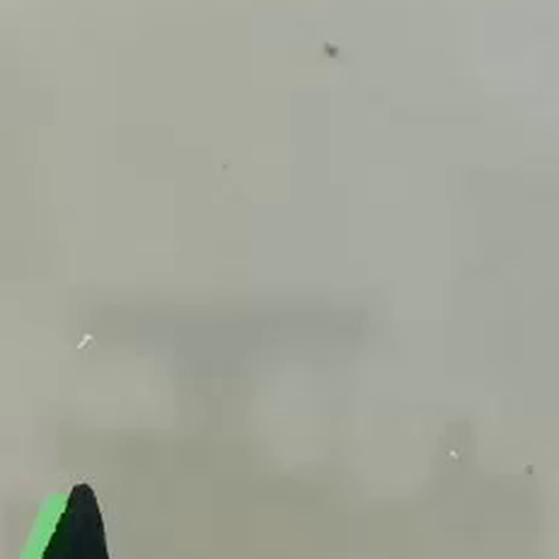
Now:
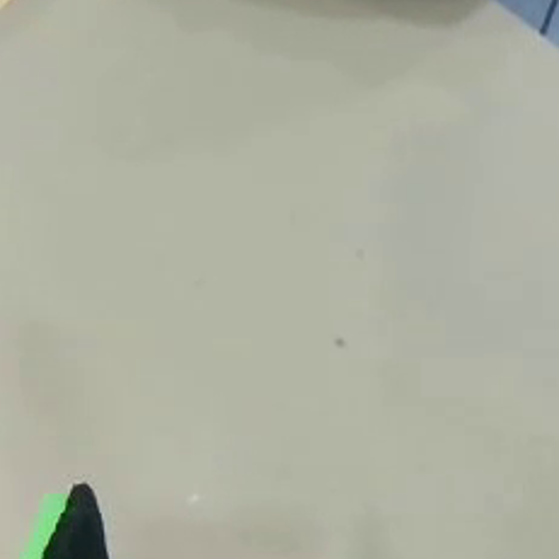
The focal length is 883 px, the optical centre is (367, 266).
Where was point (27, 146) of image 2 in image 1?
out of view
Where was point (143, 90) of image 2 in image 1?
out of view
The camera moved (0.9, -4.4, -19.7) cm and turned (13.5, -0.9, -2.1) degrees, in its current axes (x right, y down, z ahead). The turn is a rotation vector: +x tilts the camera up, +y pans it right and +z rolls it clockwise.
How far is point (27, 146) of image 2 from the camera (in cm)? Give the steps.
In image 1: out of view, so can't triangulate
Depth ≈ 47.8 cm
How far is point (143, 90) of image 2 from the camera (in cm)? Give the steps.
In image 1: out of view, so can't triangulate
Depth ≈ 50.3 cm
